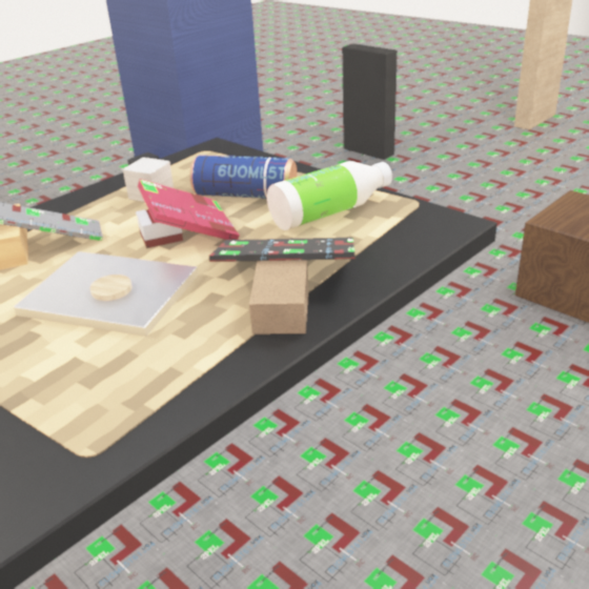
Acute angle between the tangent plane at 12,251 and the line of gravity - 0 deg
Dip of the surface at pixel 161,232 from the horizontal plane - 90 deg
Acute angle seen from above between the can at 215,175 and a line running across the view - 13 deg
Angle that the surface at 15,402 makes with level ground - 0 deg
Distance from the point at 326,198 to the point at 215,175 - 0.163 m
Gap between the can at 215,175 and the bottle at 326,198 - 0.021 m
